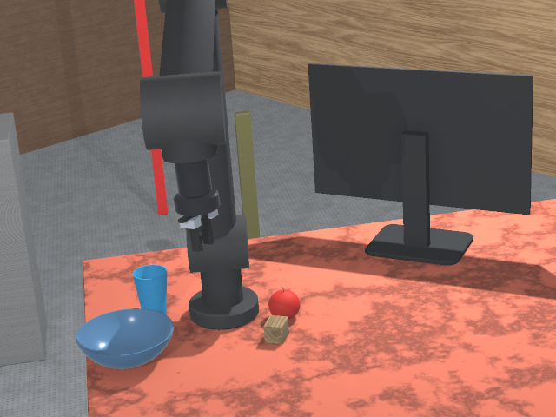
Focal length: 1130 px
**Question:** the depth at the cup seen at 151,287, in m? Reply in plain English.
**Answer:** The distance between the camera and the cup seen at 151,287 comes out to 2.31 m.

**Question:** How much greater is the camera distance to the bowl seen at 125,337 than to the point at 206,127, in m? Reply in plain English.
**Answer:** The camera's distance to the bowl seen at 125,337 is greater than its distance to the point at 206,127 by 0.60 m.

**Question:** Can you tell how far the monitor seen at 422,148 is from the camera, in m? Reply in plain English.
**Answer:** Judging by eye, the monitor seen at 422,148 is 2.47 m from the camera.

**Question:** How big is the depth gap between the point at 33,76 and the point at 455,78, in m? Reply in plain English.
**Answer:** The point at 33,76 is more remote from the camera than the point at 455,78 by 3.48 m.

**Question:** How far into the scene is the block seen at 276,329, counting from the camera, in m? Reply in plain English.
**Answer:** The block seen at 276,329 is at a depth of 2.21 m.

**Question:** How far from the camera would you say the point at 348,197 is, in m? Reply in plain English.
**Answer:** The point at 348,197 has a depth from the camera of 5.10 m.

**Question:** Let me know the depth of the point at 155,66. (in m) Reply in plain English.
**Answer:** In this image, the depth of the point at 155,66 is roughly 6.38 m.

